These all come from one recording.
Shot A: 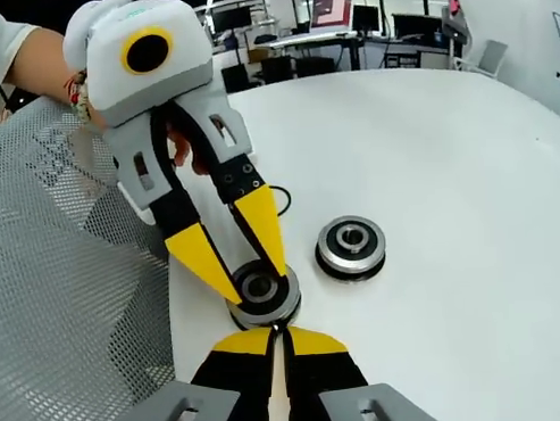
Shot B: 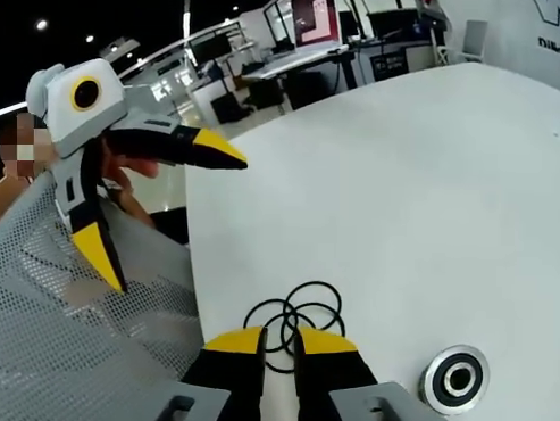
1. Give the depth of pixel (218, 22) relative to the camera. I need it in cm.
It's 395.9 cm away.
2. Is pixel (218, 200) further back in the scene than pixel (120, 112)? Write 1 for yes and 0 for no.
1
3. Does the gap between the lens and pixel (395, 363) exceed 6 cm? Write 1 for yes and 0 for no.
1
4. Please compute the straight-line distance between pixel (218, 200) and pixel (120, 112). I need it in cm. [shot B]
The distance is about 18.7 cm.
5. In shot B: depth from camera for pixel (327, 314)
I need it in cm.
That's 15.7 cm.
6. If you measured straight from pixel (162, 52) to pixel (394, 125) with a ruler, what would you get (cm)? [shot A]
29.2 cm
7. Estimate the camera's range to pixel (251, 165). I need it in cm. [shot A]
Estimated at 13.1 cm.
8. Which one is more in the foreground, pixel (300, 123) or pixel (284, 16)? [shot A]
Pixel (300, 123) is closest.
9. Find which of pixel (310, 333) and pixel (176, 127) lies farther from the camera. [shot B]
That's pixel (176, 127).
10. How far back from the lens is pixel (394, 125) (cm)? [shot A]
It's 28.6 cm away.
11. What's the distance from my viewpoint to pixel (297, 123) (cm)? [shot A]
Close to 32.5 cm.
